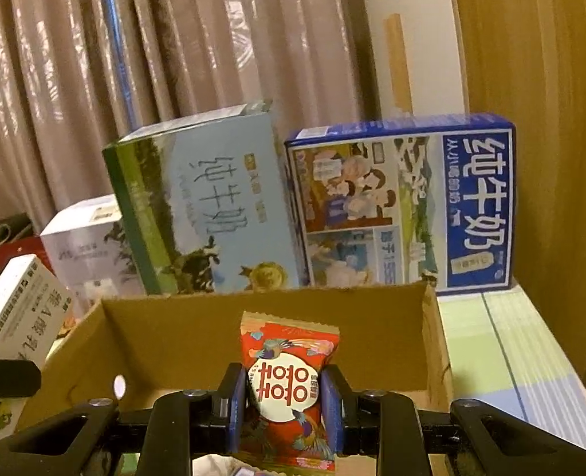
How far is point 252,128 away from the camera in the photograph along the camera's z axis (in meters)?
0.453

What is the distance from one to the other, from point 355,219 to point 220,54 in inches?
39.72

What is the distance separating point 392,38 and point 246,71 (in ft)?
1.874

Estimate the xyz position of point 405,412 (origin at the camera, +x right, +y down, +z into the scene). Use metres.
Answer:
(0.025, 0.037, 0.085)

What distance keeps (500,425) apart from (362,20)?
138.8 centimetres

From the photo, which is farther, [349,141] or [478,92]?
[478,92]

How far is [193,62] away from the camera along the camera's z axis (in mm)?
1302

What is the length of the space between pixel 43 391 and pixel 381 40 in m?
1.096

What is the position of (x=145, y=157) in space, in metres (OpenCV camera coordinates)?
(-0.167, -0.094, 0.465)

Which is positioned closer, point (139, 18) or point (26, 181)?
point (139, 18)

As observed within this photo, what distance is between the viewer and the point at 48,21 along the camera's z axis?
123.2cm

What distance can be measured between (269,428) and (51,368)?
29.9cm

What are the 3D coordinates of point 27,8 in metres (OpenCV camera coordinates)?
(-0.963, -0.875, 1.195)

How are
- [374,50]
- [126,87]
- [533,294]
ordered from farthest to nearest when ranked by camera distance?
[126,87], [374,50], [533,294]

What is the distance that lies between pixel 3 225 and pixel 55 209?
0.226m

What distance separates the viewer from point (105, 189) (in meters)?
1.505

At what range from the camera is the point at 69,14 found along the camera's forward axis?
4.007 ft

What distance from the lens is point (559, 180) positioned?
1.882 feet

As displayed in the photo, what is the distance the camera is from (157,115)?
1360mm

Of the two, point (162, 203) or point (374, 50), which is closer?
point (162, 203)

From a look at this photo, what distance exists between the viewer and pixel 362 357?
39.2 cm

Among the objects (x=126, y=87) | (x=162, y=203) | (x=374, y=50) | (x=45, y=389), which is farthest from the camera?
(x=126, y=87)

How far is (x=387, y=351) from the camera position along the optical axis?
384mm
